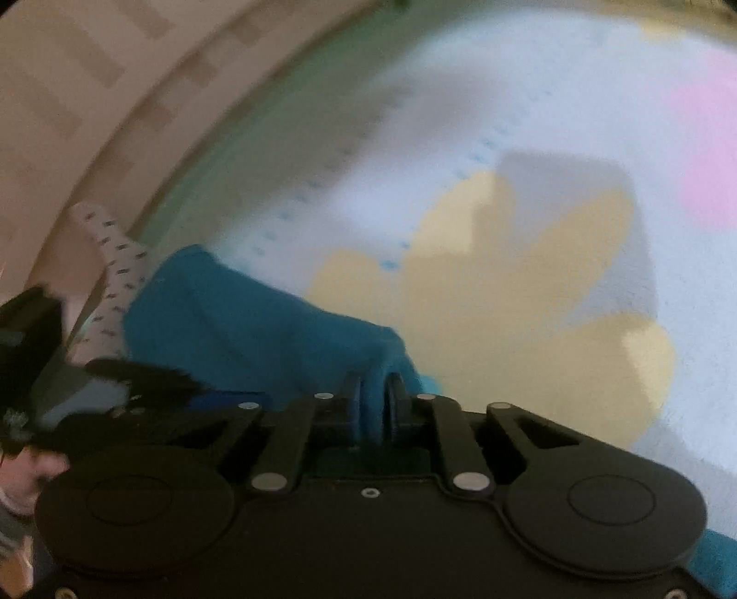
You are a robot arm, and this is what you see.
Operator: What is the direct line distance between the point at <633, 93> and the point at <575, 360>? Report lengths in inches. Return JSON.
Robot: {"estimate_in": 9.4}
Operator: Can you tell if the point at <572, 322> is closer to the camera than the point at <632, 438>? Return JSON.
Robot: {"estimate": false}
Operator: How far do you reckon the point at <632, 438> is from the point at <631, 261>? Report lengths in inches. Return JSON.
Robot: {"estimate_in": 3.7}
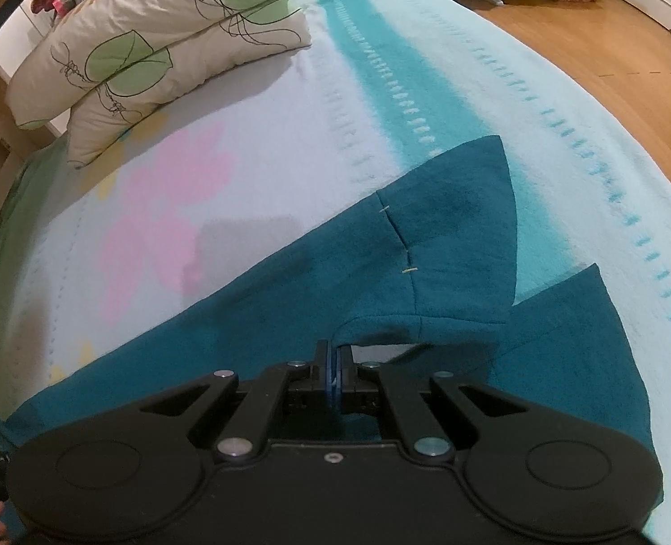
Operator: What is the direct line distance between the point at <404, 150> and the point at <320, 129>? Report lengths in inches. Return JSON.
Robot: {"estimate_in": 4.2}
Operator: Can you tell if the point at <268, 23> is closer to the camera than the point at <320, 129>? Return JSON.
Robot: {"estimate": false}
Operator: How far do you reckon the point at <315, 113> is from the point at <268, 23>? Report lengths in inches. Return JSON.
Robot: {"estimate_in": 8.6}
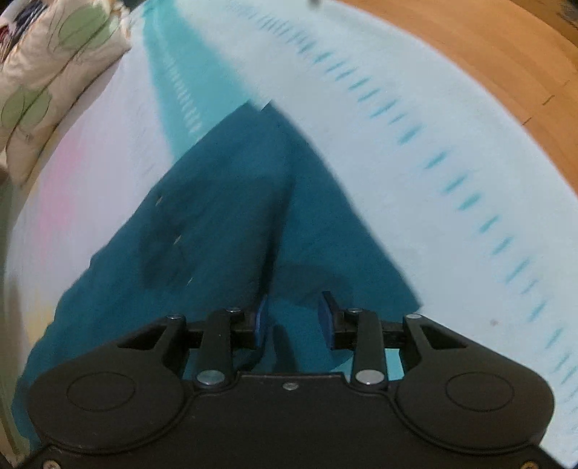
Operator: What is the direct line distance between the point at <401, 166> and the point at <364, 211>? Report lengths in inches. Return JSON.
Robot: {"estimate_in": 1.8}
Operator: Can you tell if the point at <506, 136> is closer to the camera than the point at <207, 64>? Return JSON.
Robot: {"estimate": true}
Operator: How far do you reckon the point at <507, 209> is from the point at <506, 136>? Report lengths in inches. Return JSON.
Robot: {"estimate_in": 2.8}
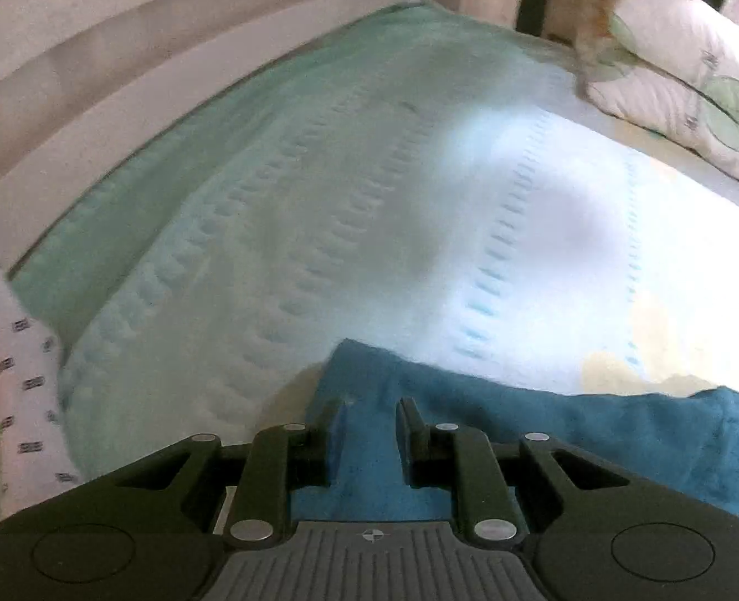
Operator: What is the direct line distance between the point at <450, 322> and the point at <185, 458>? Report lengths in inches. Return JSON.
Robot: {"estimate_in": 11.9}
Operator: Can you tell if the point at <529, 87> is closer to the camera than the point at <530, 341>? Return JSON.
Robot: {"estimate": false}
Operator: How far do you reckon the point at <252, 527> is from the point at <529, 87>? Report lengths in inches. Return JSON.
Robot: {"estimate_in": 32.8}
